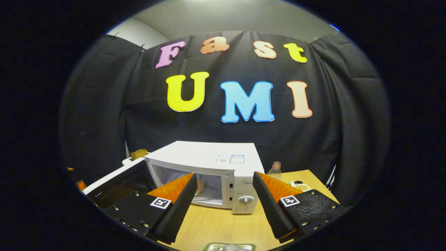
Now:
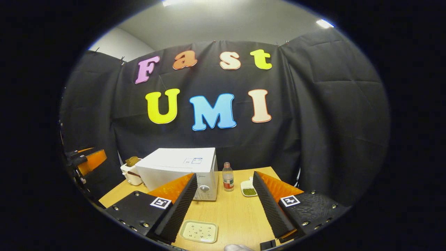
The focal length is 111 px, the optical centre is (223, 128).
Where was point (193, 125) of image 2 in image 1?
[222, 116]
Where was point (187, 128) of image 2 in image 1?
[214, 119]
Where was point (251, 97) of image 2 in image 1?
[290, 89]
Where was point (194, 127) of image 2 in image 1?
[224, 118]
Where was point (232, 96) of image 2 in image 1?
[270, 85]
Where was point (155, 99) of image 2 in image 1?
[178, 83]
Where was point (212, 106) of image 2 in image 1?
[248, 95]
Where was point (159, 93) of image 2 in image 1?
[183, 76]
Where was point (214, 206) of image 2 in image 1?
[250, 220]
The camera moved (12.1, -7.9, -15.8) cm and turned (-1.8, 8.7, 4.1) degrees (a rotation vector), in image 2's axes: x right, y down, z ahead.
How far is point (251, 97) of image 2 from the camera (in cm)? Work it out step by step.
Match in image 1: (290, 89)
Lens distortion: too large to triangulate
Estimated depth ≈ 81.8 cm
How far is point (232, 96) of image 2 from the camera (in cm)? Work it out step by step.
Match in image 1: (270, 85)
Lens distortion: too large to triangulate
Estimated depth ≈ 81.9 cm
